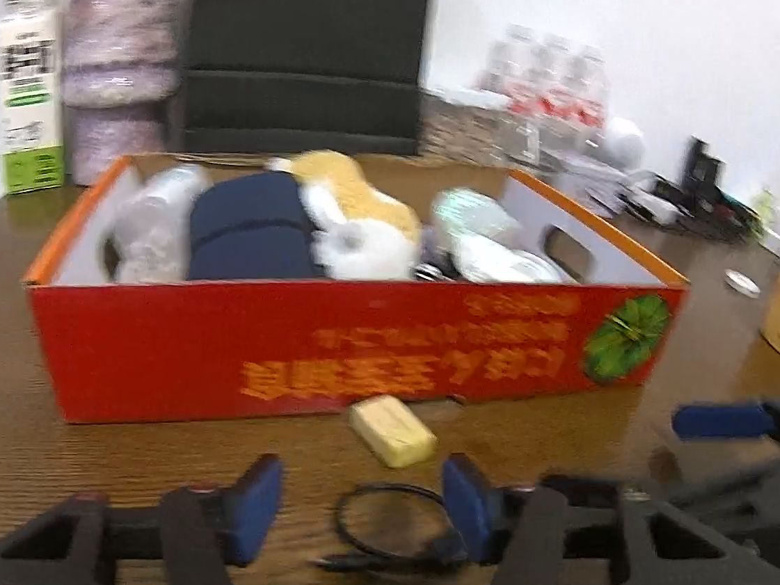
Which of the two gets the smaller horizontal pixel coordinate, the dark blue pouch at column 249, row 234 or the yellow eraser-like block at column 392, row 431? the dark blue pouch
Working right-to-left across the frame, which of the yellow eraser-like block at column 392, row 431 and the dark blue pouch at column 249, row 234 gets handled last, the yellow eraser-like block at column 392, row 431 or the dark blue pouch at column 249, row 234? the dark blue pouch
In a coordinate system for this image where y increases upward, would the yellow eraser-like block at column 392, row 431 get a higher y value than the dark blue pouch at column 249, row 234? no
Scanning the photo bottom row first and moving up, which gets encountered earlier, the dark blue pouch at column 249, row 234 or the yellow eraser-like block at column 392, row 431? the yellow eraser-like block
